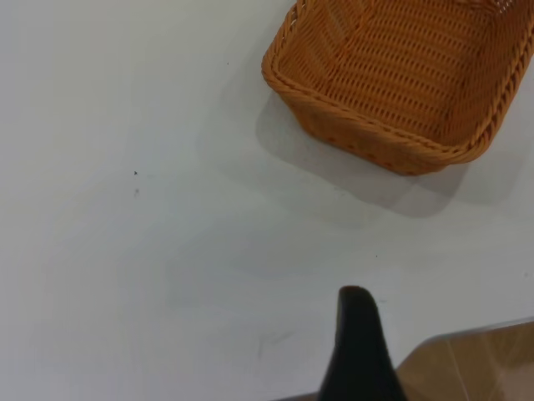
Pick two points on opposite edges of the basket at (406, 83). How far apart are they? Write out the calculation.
Real span: about 19.8 cm
Edge pixels: (272, 87), (517, 87)
Span in the image = 517 - 272 = 245 px
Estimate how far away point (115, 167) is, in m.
0.499
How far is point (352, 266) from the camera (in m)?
0.446
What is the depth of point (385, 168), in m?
0.489
